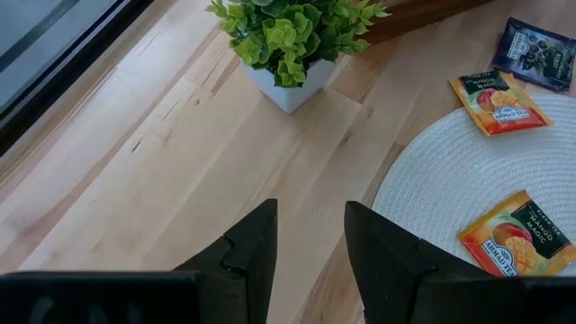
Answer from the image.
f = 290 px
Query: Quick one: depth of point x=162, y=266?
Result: 25.0 centimetres, roughly.
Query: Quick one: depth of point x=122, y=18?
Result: 32.5 centimetres, roughly.
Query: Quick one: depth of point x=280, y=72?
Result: 20.0 centimetres, roughly.
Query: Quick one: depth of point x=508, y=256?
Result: 23.8 centimetres, roughly.
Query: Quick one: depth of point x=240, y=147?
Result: 28.4 centimetres, roughly.
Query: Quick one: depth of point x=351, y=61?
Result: 31.2 centimetres, roughly.
